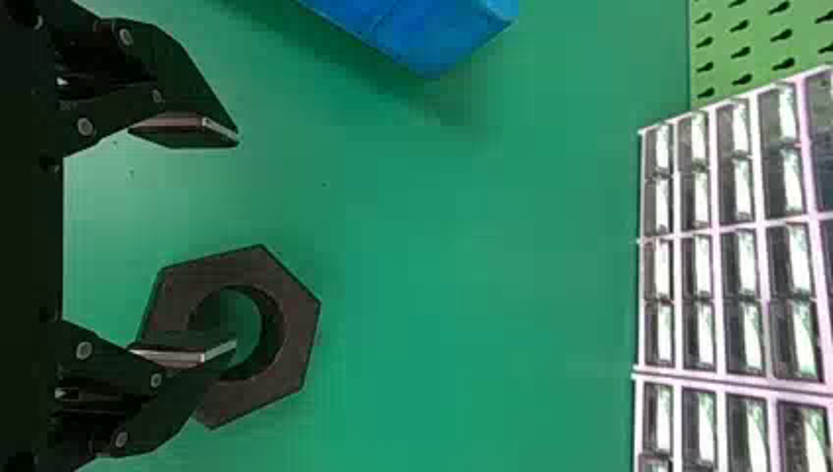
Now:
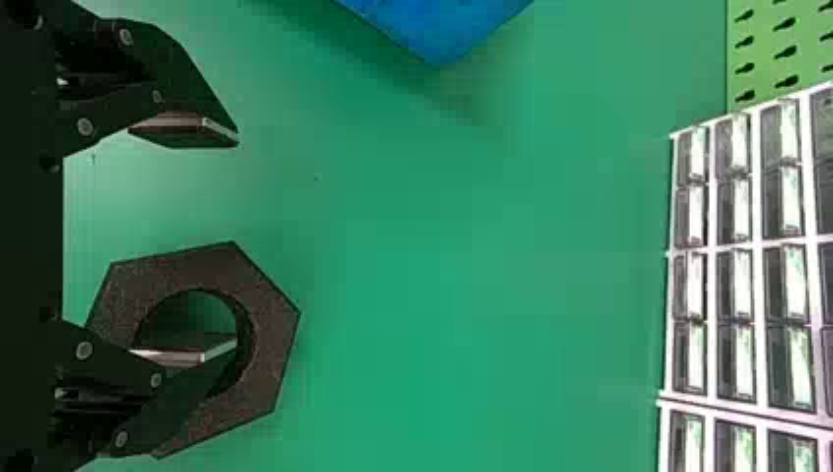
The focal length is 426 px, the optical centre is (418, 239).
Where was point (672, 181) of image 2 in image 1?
[641, 174]
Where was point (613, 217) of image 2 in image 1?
[588, 209]
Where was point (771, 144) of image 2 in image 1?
[725, 139]
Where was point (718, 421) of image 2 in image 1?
[684, 389]
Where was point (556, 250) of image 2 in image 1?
[538, 242]
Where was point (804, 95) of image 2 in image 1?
[753, 95]
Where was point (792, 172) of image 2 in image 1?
[744, 164]
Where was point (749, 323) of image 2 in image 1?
[709, 301]
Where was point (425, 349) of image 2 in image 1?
[424, 334]
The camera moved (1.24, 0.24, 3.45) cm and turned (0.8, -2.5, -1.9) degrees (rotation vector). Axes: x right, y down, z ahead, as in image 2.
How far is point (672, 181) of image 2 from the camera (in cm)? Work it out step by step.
Same point in image 1: (641, 174)
Lens distortion: small
Corrected for the turn = (641, 174) rotated by (-0.8, 2.5, 1.9) degrees = (667, 186)
Parallax in x = 667 − 672 = -5 px, too small to triangulate
Depth by eye ≈ 53.0 cm
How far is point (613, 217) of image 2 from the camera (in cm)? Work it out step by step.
Same point in image 1: (588, 209)
Lens distortion: small
Corrected for the turn = (588, 209) rotated by (-0.8, 2.5, 1.9) degrees = (611, 221)
Parallax in y = 221 − 217 = 4 px, too small to triangulate
Depth by eye ≈ 45.7 cm
